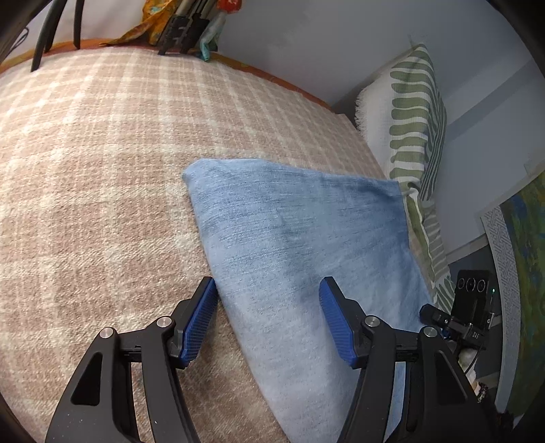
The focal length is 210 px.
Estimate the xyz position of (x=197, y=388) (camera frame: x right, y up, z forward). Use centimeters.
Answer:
(-4.0, -9.0, 8.6)

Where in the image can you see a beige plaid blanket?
(102, 164)

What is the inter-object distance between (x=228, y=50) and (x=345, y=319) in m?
0.46

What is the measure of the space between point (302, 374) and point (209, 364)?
5.3 cm

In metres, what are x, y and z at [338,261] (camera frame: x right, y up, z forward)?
(0.049, -0.026, 0.145)

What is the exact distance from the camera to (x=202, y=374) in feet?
0.30

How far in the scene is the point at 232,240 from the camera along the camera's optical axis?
112mm

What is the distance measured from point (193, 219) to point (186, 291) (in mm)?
49

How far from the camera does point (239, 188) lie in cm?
12.2

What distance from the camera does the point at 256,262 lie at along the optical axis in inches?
4.35

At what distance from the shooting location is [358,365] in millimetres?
60

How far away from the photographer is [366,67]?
41.3 centimetres

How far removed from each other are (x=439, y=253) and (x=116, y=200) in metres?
1.08

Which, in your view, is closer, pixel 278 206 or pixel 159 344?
pixel 159 344

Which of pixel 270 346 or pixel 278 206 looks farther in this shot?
pixel 278 206

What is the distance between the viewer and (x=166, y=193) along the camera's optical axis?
0.13m

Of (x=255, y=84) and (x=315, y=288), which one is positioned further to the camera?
(x=255, y=84)

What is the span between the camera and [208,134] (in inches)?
7.05
